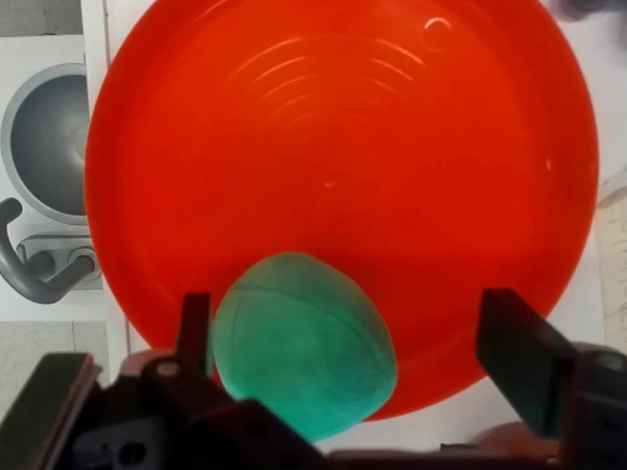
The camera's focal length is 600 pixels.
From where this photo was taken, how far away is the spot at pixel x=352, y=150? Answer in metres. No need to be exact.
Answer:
0.23 m
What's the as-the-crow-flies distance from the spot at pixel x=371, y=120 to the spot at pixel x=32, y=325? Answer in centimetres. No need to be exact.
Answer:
102 cm
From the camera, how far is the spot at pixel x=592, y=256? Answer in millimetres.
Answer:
247 mm
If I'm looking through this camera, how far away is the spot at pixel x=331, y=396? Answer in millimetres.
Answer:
185 mm
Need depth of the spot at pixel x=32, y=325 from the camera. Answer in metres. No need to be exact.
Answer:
1.07 m
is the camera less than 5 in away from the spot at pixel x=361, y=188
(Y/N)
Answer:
N
